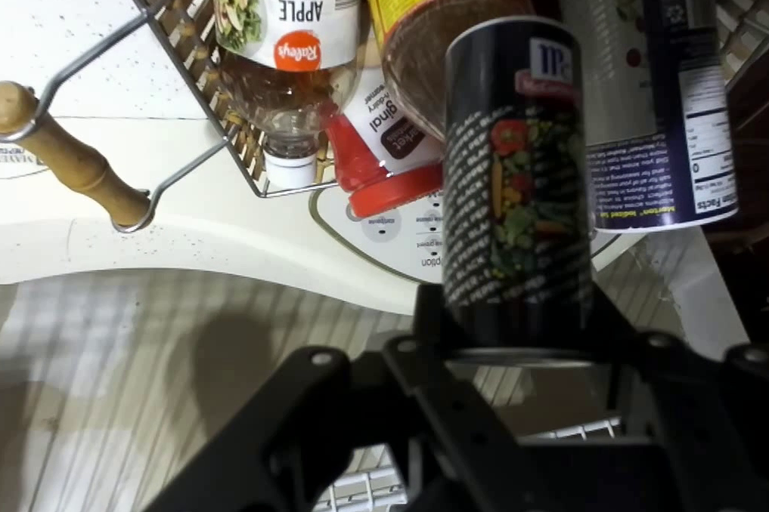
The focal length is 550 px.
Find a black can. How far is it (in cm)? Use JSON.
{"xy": [516, 217], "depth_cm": 13.8}
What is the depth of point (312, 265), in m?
0.485
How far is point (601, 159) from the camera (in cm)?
33.3
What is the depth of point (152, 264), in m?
0.505
